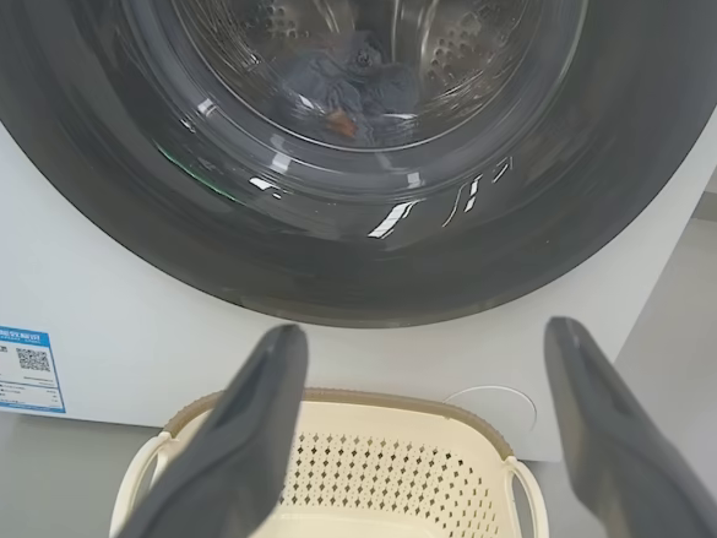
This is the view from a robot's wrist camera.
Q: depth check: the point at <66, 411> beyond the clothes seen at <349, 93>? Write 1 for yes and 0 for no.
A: 1
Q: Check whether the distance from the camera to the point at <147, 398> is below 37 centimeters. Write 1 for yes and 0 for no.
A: 0
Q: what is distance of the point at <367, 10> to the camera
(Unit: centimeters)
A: ~41.5 centimeters.
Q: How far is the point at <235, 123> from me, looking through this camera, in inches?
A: ~17.5 inches.
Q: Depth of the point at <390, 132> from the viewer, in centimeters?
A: ~45.2 centimeters.
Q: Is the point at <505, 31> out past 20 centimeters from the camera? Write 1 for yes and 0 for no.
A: 1
